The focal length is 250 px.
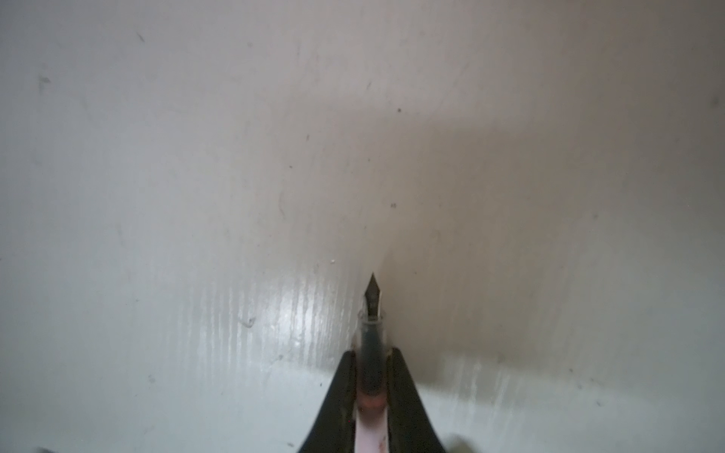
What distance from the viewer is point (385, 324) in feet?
0.309

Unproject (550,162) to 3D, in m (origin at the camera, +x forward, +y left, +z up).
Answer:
(0.079, -0.055, 0.017)

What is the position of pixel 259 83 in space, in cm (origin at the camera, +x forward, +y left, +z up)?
(8.0, 3.5, 4.0)

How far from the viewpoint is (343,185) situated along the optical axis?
0.278ft

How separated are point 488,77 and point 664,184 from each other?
0.203 feet

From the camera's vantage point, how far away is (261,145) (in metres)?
0.084

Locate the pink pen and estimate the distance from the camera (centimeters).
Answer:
(370, 337), 9.2 centimeters

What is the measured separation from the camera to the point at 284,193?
0.283 ft

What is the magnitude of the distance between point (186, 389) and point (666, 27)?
19.8 centimetres

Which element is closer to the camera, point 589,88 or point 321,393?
point 589,88

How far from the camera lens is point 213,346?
0.325 feet

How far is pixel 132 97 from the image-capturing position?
8.4 centimetres

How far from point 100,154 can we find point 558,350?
0.566 feet

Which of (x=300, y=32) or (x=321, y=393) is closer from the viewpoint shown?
(x=300, y=32)

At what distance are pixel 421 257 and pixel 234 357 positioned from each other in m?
0.082

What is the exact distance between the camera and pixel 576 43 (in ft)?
0.239

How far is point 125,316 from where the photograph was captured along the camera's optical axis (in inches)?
3.90

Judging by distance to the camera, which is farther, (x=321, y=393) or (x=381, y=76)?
(x=321, y=393)
